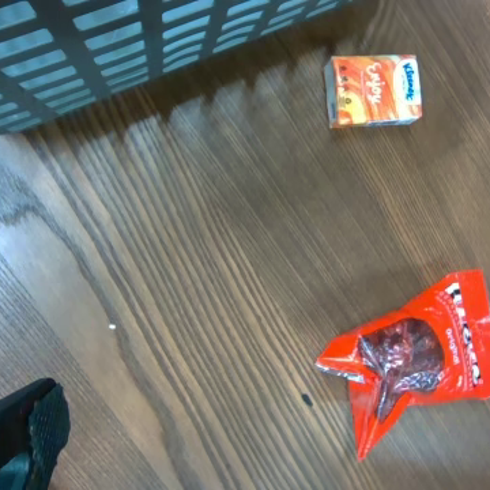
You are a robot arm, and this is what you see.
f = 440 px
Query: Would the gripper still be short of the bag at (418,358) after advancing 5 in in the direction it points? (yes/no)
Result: yes
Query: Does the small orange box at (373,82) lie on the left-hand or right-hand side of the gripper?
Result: Pretty sure it's right.
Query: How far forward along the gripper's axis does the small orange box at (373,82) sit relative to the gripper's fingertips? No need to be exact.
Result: Approximately 30 cm.
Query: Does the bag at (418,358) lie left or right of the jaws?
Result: I'm going with right.
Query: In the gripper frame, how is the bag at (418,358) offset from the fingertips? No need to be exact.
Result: The gripper should go 10 cm right, 16 cm down and 20 cm forward.
